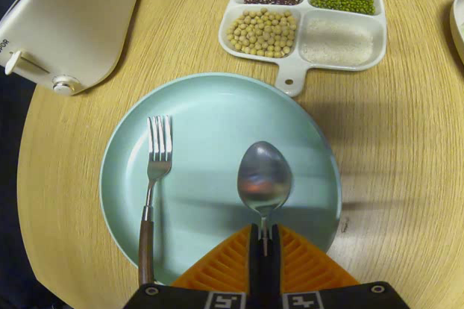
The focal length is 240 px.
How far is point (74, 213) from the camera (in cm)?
22.5
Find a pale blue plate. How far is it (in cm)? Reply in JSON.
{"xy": [231, 113], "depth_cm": 20.6}
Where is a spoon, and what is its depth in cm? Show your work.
Location: (271, 166)
Opposite edges: (237, 188), (282, 205)
Size in pixels = sqrt((282 - 237)^2 + (205 - 188)^2) = 48 px
Physical size: about 3.6 cm
Depth = focal length * physical size / size in pixels = 240 * 3.6 / 48 = 18.0 cm
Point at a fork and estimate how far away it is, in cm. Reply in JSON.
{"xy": [158, 124], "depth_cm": 21.2}
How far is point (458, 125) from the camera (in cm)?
17.6
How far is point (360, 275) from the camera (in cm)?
16.3
